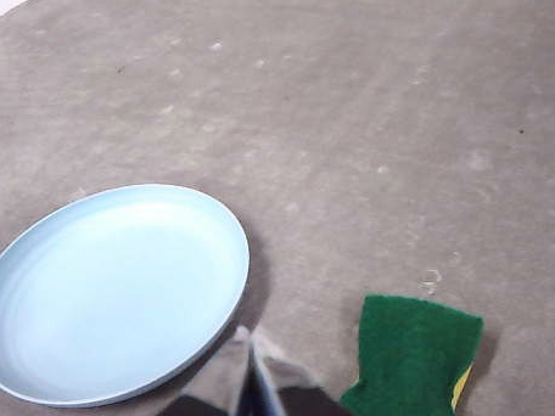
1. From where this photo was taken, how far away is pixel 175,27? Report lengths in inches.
30.1 inches
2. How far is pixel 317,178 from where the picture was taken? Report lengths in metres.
0.480 metres
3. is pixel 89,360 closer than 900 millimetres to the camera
yes
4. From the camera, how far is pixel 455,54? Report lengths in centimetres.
60.1 centimetres
